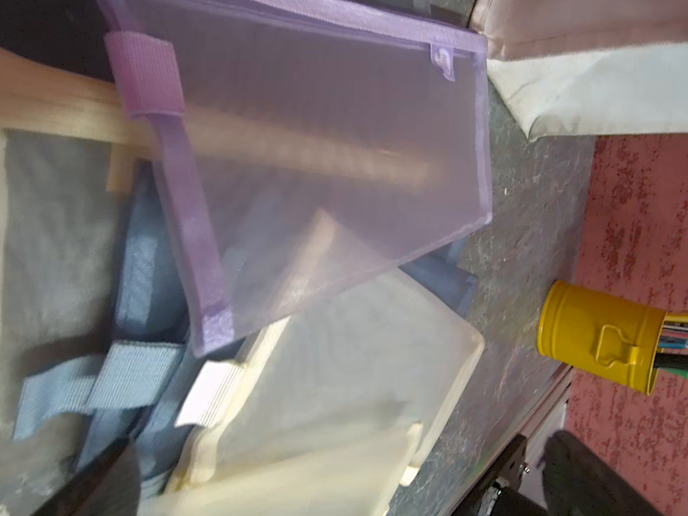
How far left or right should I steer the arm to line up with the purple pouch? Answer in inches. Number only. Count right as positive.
-1.2
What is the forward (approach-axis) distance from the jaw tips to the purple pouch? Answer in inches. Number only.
3.8
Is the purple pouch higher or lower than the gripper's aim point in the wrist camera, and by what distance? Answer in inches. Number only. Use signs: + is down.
-1.7
